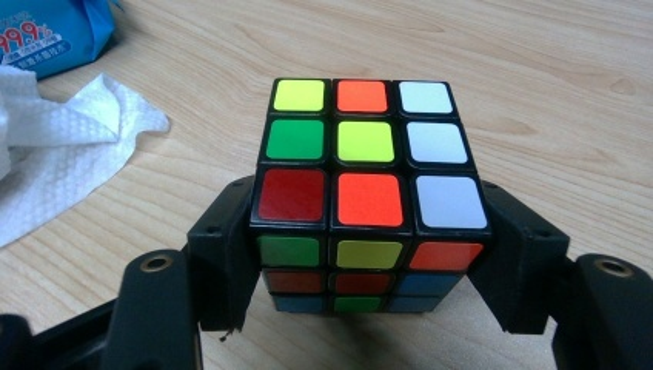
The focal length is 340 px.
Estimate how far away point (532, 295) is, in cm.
6.6
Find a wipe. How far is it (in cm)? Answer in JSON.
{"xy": [66, 142], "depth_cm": 15.8}
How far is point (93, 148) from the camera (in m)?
0.161
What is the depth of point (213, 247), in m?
0.063
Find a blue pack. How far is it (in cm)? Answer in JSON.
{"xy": [56, 31], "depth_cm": 17.9}
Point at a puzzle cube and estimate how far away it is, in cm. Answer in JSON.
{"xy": [370, 228], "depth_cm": 6.9}
